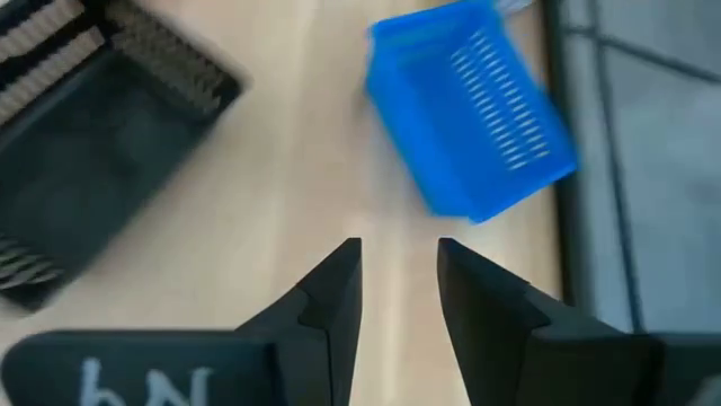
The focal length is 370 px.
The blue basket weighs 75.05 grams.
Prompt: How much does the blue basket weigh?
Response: 75.05 grams

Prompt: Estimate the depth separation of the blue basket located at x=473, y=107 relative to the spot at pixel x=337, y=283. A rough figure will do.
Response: approximately 24 centimetres

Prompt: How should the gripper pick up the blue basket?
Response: Grip one of its side walls by the rim and lift it gently.

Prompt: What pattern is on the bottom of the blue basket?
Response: Rows of small slots

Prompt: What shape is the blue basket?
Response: Rectangular

